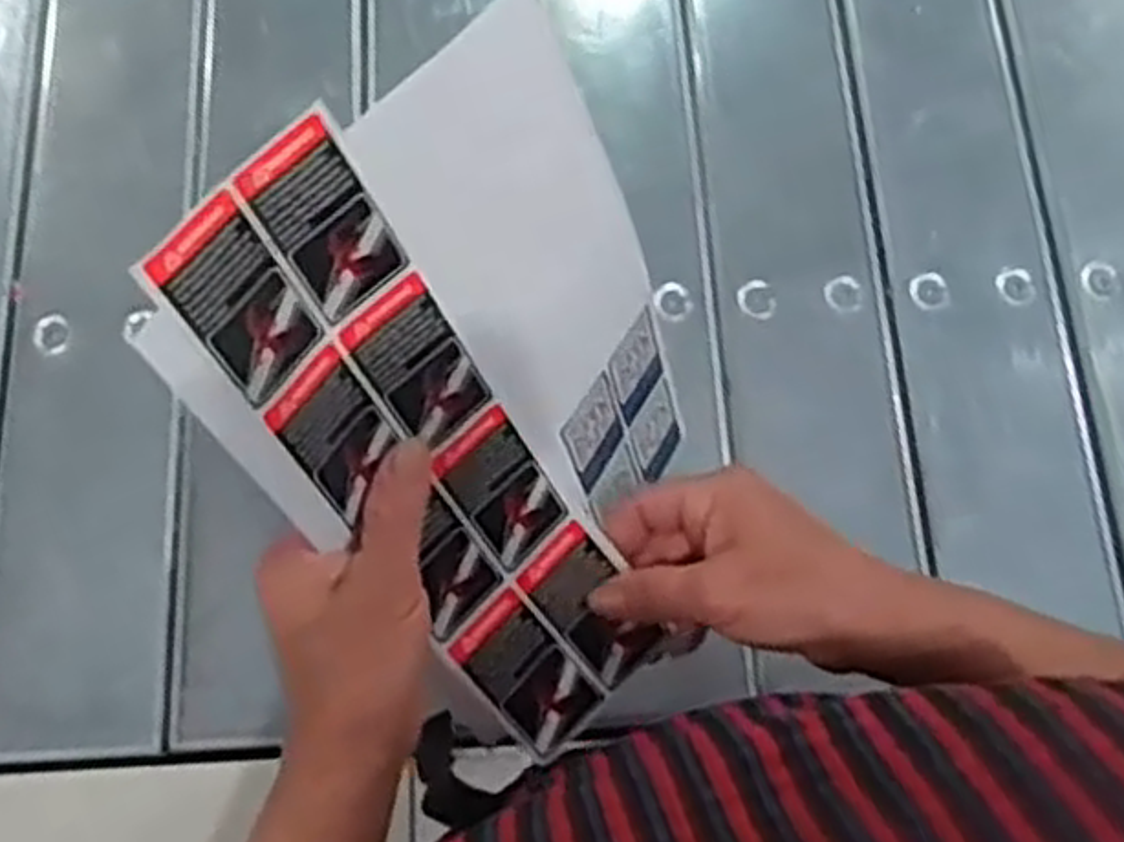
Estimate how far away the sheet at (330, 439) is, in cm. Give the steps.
Edge pixels: (203, 198), (613, 690)
Actual size: about 22.6 cm
Size in the image = sqrt((613 - 203)^2 + (690 - 198)^2) = 640 px
Focal length: about 1260 px
Distance from the camera = focal length * actual size / size in the image = 1260 * 22.6 / 640 = 44.5 cm
